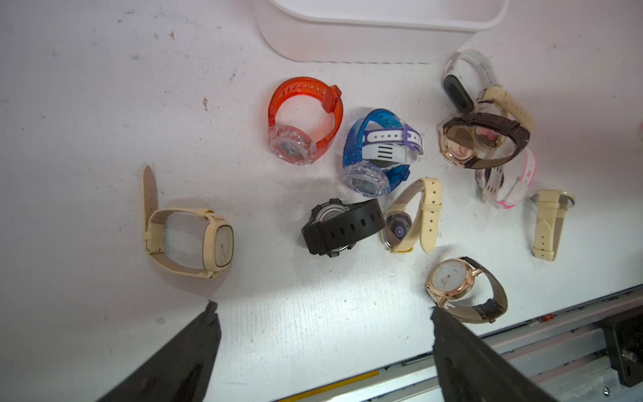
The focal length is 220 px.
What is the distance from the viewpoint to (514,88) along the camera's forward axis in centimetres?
29.0

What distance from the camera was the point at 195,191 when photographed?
0.603ft

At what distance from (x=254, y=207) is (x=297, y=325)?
10.1 cm

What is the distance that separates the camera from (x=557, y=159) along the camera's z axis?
0.292m

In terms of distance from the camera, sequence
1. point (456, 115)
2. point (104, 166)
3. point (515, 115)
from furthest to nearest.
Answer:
1. point (456, 115)
2. point (515, 115)
3. point (104, 166)

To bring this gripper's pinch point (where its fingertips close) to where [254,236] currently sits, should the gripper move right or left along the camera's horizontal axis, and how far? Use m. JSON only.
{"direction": "left", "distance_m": 0.058}

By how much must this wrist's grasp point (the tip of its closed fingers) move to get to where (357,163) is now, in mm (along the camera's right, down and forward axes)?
(29, -77, 90)

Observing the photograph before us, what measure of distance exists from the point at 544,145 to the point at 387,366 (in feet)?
1.047

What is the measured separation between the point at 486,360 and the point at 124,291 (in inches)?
8.57

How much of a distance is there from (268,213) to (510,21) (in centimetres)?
39.7

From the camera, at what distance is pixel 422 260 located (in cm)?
22.7

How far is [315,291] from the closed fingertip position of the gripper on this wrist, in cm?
10.6

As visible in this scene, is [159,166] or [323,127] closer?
[159,166]

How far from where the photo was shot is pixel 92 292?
0.524 ft

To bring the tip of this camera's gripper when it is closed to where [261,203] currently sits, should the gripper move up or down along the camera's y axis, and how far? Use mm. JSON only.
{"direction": "up", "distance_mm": 45}

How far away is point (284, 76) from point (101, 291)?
8.57 inches

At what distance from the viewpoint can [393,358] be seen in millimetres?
207

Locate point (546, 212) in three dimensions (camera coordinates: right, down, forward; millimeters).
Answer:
(245, 15, 246)

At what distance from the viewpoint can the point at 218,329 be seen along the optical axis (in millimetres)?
98

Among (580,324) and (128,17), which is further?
(580,324)

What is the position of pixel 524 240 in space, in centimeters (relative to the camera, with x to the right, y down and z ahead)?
(23.7, 4.7, 26.3)

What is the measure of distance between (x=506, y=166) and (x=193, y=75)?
316 mm

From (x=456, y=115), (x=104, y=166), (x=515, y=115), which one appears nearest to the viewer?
(x=104, y=166)

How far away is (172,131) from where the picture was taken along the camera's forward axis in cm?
18.5

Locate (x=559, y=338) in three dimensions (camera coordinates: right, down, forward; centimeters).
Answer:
(27.1, 15.1, 25.6)

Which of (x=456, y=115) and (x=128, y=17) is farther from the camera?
(x=456, y=115)

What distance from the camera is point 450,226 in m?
0.240
